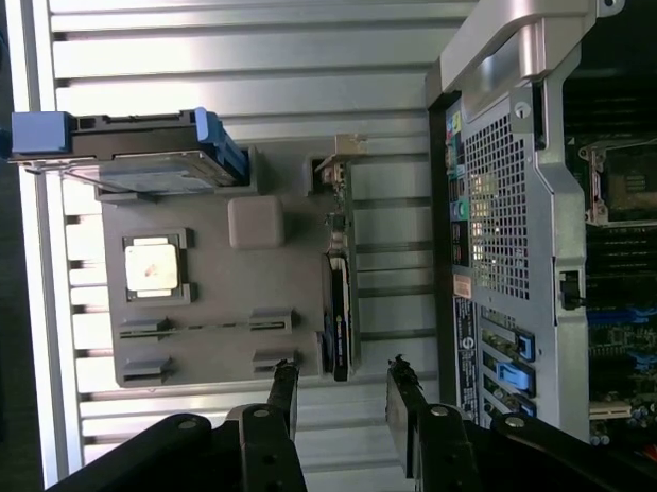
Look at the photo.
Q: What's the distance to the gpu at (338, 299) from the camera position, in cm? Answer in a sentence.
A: It's 29 cm away.
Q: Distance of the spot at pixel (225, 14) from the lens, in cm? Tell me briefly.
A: 37 cm from the camera.
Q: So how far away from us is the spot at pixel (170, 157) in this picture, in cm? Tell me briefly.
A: Maybe 22 cm.
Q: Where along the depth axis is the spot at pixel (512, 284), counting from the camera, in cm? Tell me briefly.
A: 26 cm or so.
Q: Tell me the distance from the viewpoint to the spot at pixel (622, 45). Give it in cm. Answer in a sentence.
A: The depth is 29 cm.
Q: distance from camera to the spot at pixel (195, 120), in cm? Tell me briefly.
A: Close to 21 cm.
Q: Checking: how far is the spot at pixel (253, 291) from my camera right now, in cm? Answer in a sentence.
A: It's 37 cm away.
